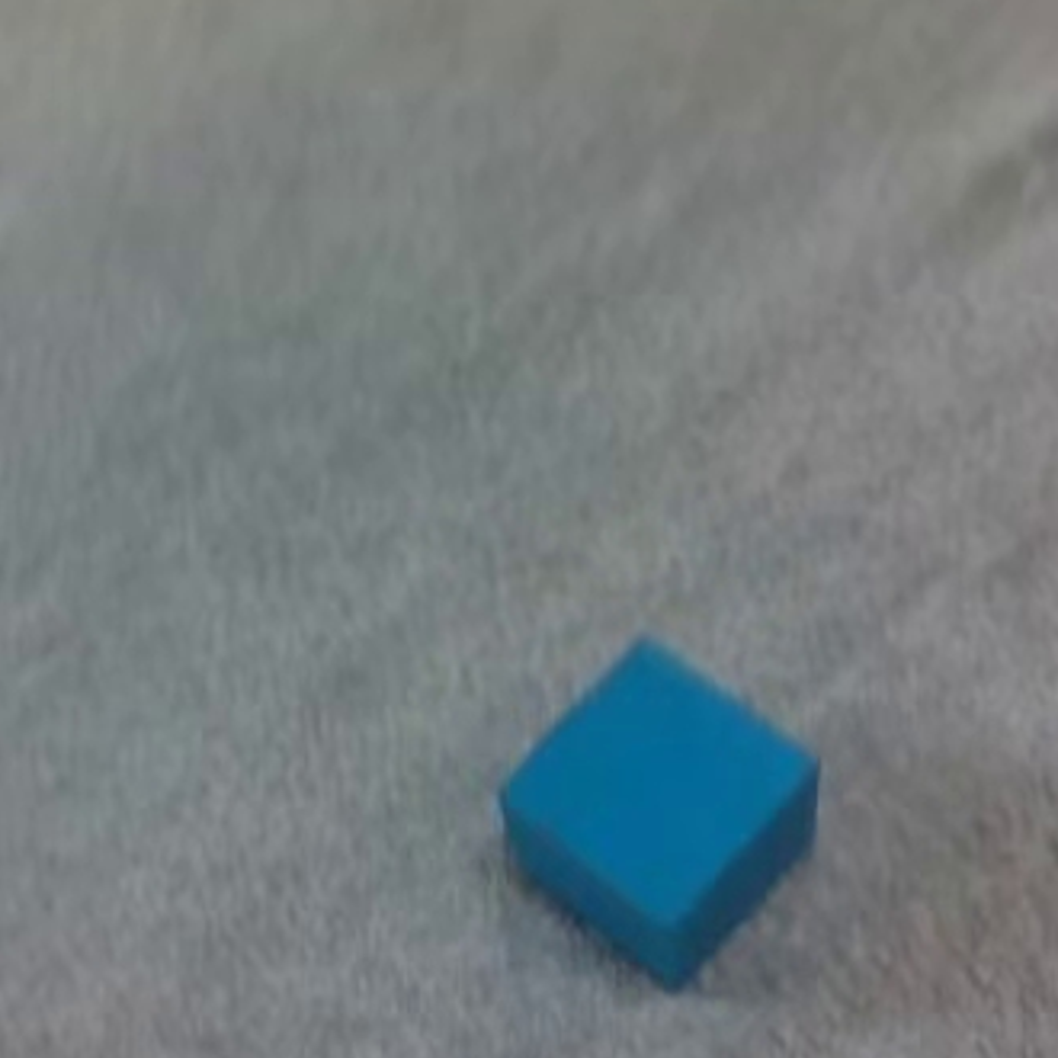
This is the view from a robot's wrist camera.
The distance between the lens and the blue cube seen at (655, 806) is 286 mm.
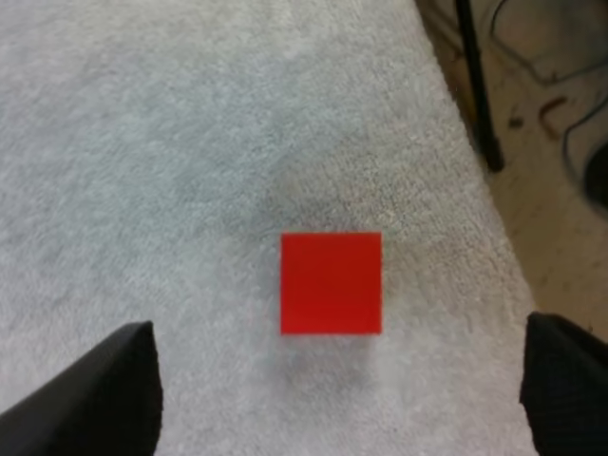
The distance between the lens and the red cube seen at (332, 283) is 223 mm.
